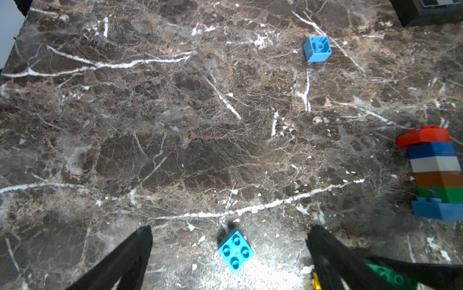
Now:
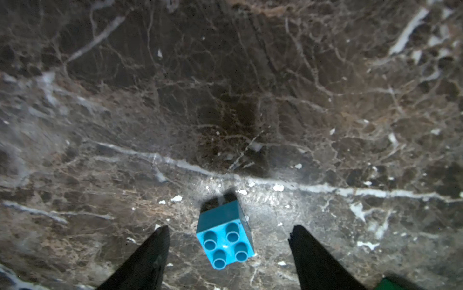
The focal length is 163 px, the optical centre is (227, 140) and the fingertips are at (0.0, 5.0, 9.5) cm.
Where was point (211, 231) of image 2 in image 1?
[226, 245]
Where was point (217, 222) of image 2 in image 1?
[227, 238]
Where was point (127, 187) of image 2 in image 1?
[173, 241]
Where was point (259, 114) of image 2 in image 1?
[231, 176]
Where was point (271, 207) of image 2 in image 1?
[256, 224]
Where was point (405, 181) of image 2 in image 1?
[314, 184]
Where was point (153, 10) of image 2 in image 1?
[178, 150]
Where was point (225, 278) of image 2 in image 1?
out of view
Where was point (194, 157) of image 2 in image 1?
[206, 208]
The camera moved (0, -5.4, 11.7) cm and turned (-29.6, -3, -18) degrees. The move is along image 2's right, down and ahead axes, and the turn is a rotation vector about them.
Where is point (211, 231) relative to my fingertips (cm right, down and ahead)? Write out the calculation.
Same point in image 1: (226, 245)
Lens distortion: small
With the camera's turn undone = (226, 245) rotated by (29.6, 3, 18) degrees = (219, 147)
Shift in y = 147 − 231 = -84 px
Pixels from centre = 147 − 140 = 7 px
Depth = (focal length × move down − pixels from centre × move ahead) / shift = (163 × (-5.4) − 7 × 11.7) / (-84) = (-880.2 − 81.9) / (-84) = -962.1 / (-84) = 11.5 cm
Right of the camera ≈ -1.1 cm
Down from the camera ≈ 6.0 cm
Offset = (right, down, depth) − fingertips = (-1.1, 6.0, 11.5) − (0.0, 5.0, 9.5) = (-1.1, 1.0, 2.0) cm
Would the fingertips close on that exact spot? maybe
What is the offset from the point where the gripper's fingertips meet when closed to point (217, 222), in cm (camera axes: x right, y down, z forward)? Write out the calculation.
Same point in image 1: (227, 238)
Lens distortion: small
With the camera's turn undone = (227, 238) rotated by (29.6, 3, 18) degrees = (221, 142)
Shift in y = 142 − 222 = -80 px
Pixels from centre = 142 − 140 = 2 px
Depth = (focal length × move down − pixels from centre × move ahead) / shift = (163 × (-5.4) − 2 × 11.7) / (-80) = (-880.2 − 23.4) / (-80) = -903.6 / (-80) = 11.3 cm
Right of the camera ≈ -0.7 cm
Down from the camera ≈ 5.3 cm
Offset = (right, down, depth) − fingertips = (-0.7, 5.3, 11.3) − (0.0, 5.0, 9.5) = (-0.7, 0.3, 1.8) cm
Would the fingertips close on that exact spot? maybe
